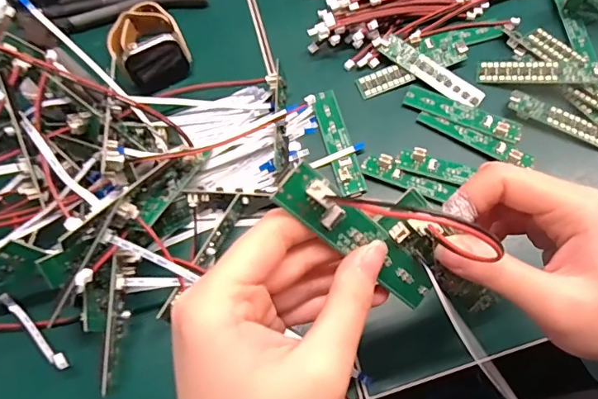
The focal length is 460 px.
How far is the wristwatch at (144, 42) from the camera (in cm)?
33.8
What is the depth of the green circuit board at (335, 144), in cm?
32.0
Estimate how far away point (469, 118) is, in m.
0.33
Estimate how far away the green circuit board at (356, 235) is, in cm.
17.8
